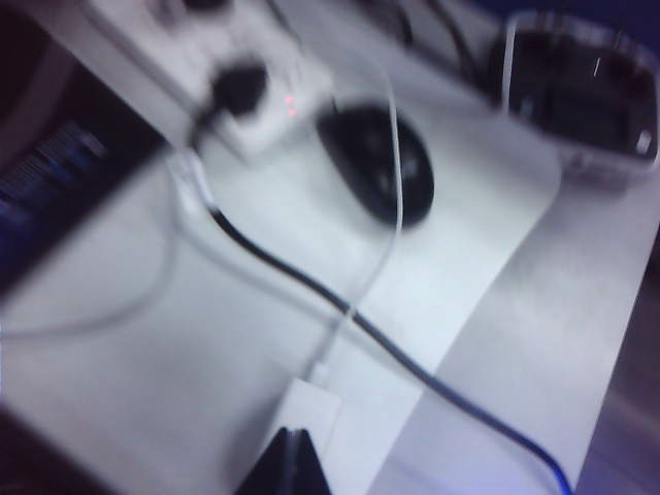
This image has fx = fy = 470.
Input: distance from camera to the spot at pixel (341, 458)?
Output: ~268 mm
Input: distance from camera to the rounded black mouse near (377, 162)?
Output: ~310 mm
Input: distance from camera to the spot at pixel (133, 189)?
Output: ~305 mm
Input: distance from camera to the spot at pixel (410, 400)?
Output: ~287 mm
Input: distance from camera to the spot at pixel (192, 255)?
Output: ~296 mm
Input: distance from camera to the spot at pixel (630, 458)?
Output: ~384 mm
